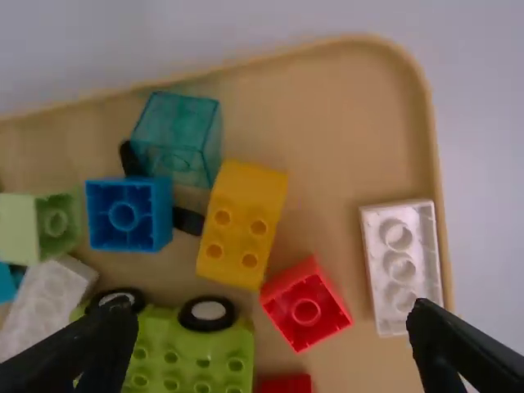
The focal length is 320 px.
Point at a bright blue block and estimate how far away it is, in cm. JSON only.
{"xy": [130, 215], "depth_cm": 14.6}
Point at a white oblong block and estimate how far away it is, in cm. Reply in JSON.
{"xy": [400, 266], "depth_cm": 15.2}
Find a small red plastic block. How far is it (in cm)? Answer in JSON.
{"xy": [306, 303], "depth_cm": 14.8}
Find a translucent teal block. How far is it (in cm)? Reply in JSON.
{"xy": [176, 136], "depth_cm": 13.7}
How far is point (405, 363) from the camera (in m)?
0.170
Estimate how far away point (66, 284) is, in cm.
16.6
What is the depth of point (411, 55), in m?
0.137
